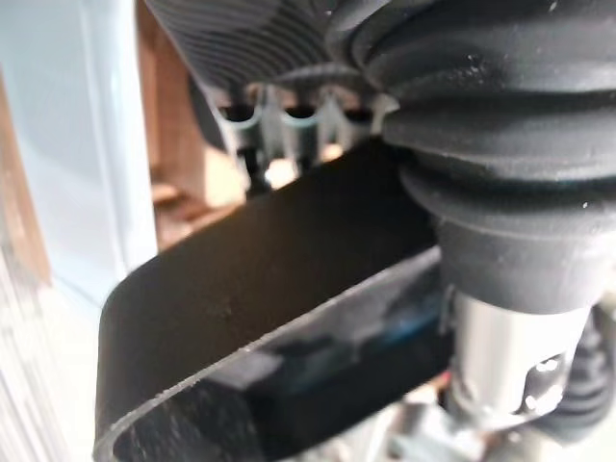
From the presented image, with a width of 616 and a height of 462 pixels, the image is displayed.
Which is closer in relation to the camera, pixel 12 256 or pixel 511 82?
pixel 511 82

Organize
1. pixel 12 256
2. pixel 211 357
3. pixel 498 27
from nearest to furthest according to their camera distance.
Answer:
pixel 498 27
pixel 211 357
pixel 12 256

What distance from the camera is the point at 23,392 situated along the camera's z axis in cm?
67.7

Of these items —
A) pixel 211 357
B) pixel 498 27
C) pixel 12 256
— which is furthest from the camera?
pixel 12 256

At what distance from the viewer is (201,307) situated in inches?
3.47

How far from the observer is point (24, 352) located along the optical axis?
65.5cm

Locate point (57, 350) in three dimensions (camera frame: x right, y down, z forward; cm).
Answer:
(-65.0, 27.5, 72.3)

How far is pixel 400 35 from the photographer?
67 mm

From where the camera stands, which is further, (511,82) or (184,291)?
(184,291)

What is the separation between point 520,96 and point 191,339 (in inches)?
4.00

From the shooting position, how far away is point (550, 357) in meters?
0.09

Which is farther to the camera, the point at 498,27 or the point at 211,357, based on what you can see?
the point at 211,357

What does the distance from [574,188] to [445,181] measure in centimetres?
2.9

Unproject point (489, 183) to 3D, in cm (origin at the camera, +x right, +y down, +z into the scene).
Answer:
(3.6, -1.2, 6.1)

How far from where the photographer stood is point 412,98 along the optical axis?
0.07 metres

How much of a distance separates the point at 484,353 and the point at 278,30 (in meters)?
0.12

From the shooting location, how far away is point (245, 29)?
0.297 feet

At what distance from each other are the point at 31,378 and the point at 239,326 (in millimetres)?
943

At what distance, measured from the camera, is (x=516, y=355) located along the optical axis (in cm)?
9.2

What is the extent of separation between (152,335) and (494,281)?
0.10m

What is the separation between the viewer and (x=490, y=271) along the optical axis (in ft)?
0.26

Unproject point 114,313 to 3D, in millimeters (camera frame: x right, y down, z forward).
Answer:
(-69, 25, 99)

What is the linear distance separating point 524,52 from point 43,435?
1177 millimetres
